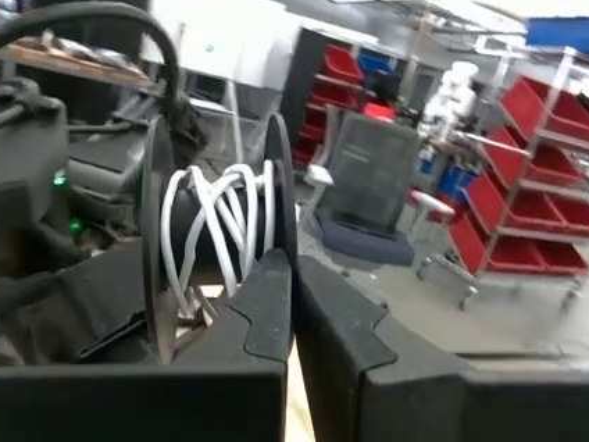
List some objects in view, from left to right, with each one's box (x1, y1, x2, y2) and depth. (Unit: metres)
red storage bin: [293, 138, 318, 168], 4.805 m
red storage bin: [308, 82, 357, 110], 4.707 m
red storage bin: [321, 44, 363, 85], 4.808 m
blue storage bin: [358, 54, 395, 76], 5.022 m
white humanoid robot: [418, 61, 478, 142], 3.338 m
red storage bin: [450, 214, 547, 275], 3.067 m
red storage bin: [467, 172, 565, 232], 3.038 m
red storage bin: [485, 126, 583, 186], 2.960 m
red storage bin: [535, 240, 589, 275], 3.296 m

